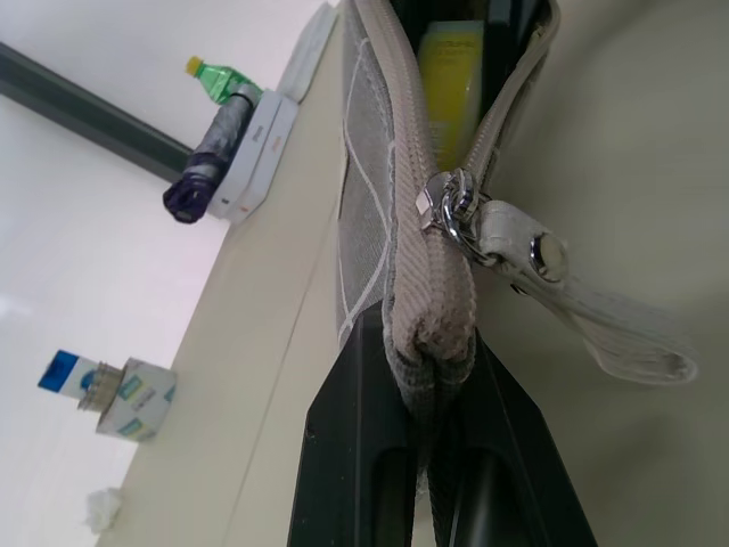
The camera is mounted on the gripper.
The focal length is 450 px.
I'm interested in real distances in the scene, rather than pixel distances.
Straight-line distance, the spot at (x=374, y=347) to the spot at (x=696, y=451): 7.1 centimeters.
Depth-wise, of the spot at (x=67, y=115) and the spot at (x=374, y=347), the nearer is the spot at (x=374, y=347).
From the lens, the spot at (x=605, y=32) is about 16.8 centimeters away.
The spot at (x=68, y=95) sits 84.5 centimeters from the camera.
Looking through the camera, the spot at (x=696, y=451) is about 8.8 centimeters away.
In camera coordinates, the spot at (x=270, y=205) has a depth of 53.7 centimeters.
From where the picture was taken, the spot at (x=555, y=466) is about 5.8 centimeters away.
